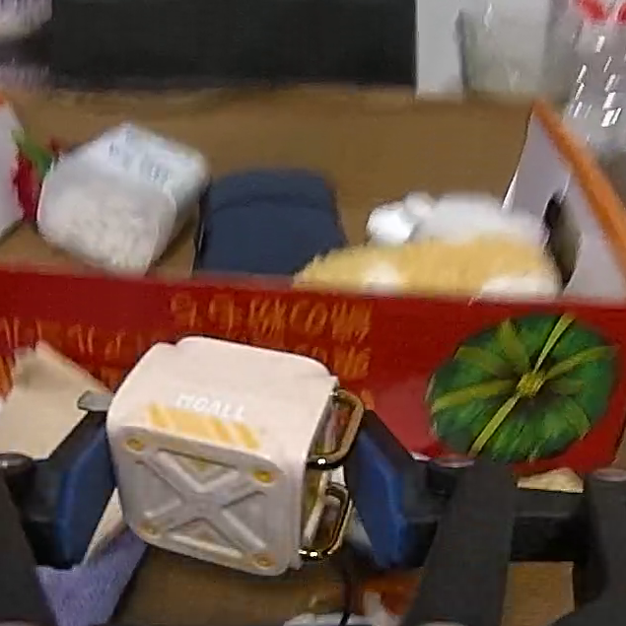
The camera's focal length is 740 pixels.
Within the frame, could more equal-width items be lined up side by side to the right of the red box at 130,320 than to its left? Yes
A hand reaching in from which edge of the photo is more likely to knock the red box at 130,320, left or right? Left
